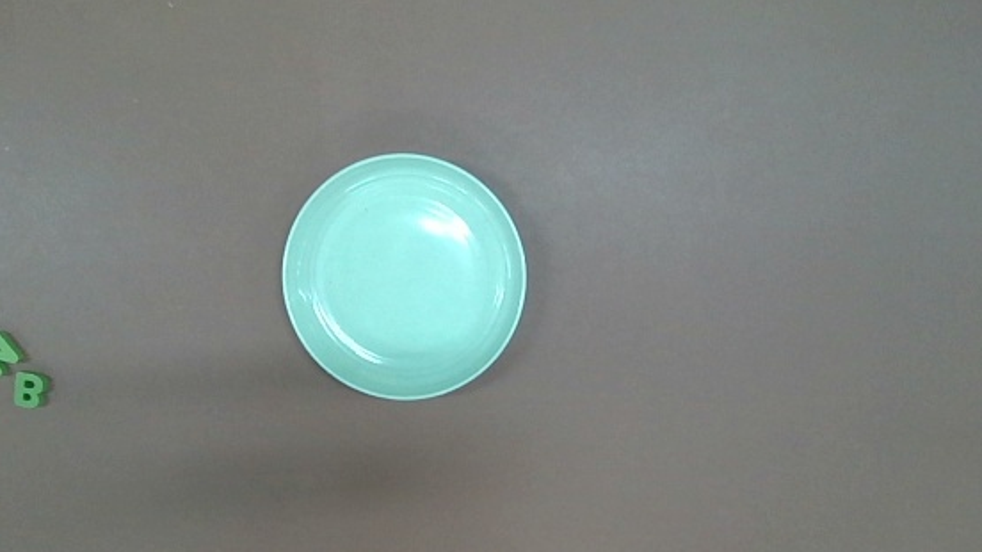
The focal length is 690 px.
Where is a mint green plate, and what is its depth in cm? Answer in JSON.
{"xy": [404, 259], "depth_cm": 57.7}
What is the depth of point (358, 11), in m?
0.548
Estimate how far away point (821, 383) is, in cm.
58.7
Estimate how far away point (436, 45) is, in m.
0.551
